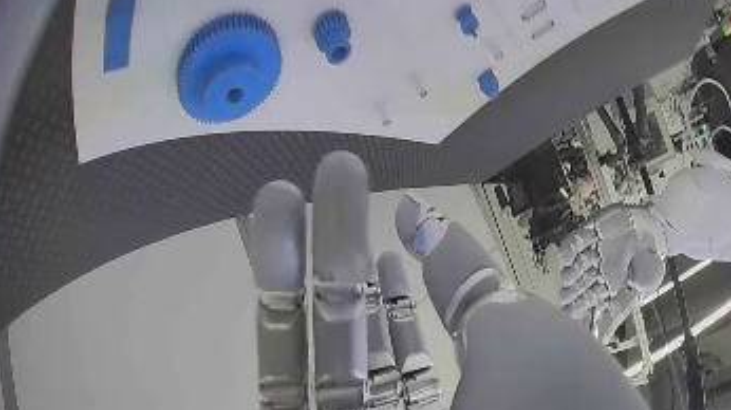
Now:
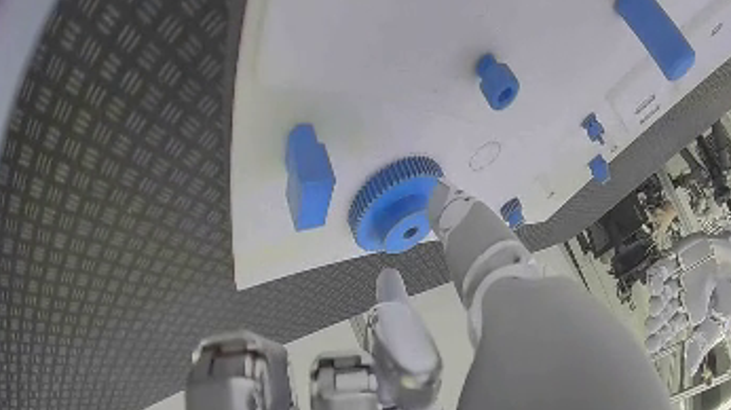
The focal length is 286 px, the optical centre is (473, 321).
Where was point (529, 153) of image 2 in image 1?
[389, 36]
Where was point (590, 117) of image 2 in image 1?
[464, 8]
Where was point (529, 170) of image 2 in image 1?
[394, 60]
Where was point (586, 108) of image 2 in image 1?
out of view
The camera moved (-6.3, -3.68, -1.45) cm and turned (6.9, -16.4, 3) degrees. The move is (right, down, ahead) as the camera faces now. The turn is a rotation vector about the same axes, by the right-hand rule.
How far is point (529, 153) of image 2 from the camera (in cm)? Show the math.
In image 1: (389, 36)
Lens distortion: too large to triangulate
Depth by eye ≈ 21.2 cm
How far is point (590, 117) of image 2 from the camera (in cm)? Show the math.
In image 1: (464, 8)
Lens distortion: too large to triangulate
Depth by eye ≈ 20.3 cm
